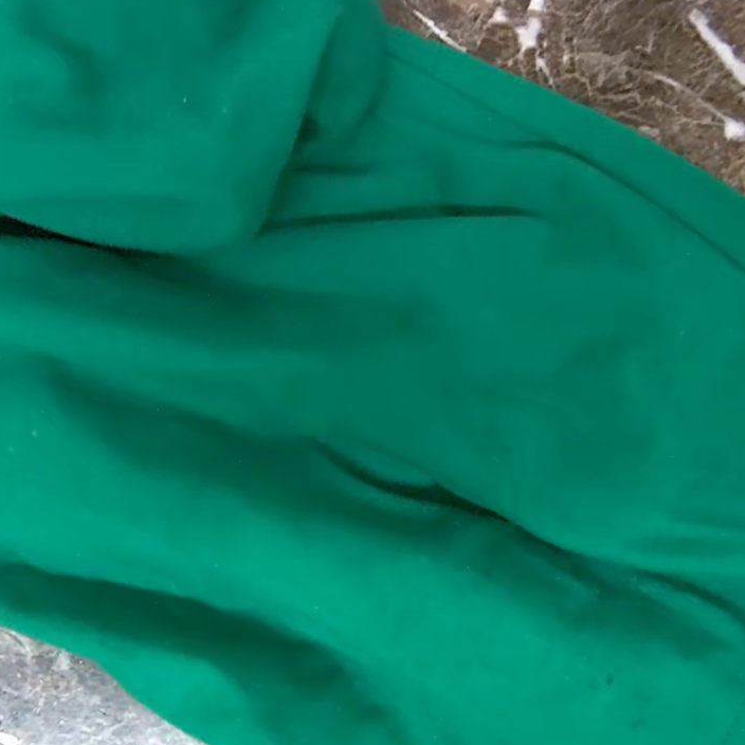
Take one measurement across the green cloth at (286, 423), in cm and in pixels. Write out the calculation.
Actual span ~ 23.3 cm
Endpoints: (89, 656), (561, 100)
Span in pixels = sqrt((561 - 89)**2 + (656 - 100)**2) = 729 px
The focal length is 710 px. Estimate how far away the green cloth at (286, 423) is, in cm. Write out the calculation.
Depth = focal length * actual span / span in pixels = 710 * 23.3 / 729 = 22.7 cm
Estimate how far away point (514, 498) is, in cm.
23.7
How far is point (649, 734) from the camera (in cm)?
23.6
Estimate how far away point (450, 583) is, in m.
0.228
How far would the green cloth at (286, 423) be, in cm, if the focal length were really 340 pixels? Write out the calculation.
Depth = focal length * actual span / span in pixels = 340 * 23.3 / 729 = 10.9 cm
